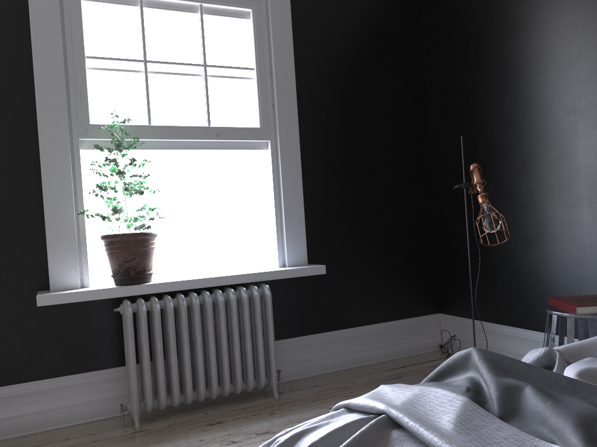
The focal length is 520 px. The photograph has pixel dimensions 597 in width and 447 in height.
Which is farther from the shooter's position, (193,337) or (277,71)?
(277,71)

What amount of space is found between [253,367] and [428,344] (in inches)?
68.7

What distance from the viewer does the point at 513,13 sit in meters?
3.83

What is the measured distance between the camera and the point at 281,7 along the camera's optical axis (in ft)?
13.2

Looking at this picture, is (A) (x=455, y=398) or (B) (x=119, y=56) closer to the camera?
(A) (x=455, y=398)

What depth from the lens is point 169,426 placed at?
3.31 m

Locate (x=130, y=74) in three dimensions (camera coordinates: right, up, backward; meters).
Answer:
(-1.17, 1.11, -3.59)

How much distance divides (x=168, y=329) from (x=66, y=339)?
71cm

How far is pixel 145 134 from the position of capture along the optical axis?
3599 millimetres

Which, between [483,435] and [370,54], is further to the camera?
[370,54]

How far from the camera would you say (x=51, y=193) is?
10.9ft

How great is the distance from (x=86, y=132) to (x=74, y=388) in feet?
5.63

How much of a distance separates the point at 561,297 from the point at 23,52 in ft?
12.1

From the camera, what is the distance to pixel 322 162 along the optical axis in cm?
431

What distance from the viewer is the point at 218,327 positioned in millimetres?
3628

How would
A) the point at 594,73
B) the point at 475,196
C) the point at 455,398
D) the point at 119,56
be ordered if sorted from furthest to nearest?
the point at 475,196 → the point at 119,56 → the point at 594,73 → the point at 455,398

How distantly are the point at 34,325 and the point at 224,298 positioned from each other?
125 cm

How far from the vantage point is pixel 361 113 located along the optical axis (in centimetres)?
448

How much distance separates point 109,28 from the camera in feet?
11.6

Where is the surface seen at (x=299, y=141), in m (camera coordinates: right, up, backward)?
(0.01, 0.73, -4.07)

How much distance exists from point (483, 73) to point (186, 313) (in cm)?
296

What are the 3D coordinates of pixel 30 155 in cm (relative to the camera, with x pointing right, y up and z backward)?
(-176, 52, -339)

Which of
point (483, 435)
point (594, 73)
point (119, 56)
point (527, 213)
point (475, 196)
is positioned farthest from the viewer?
point (475, 196)
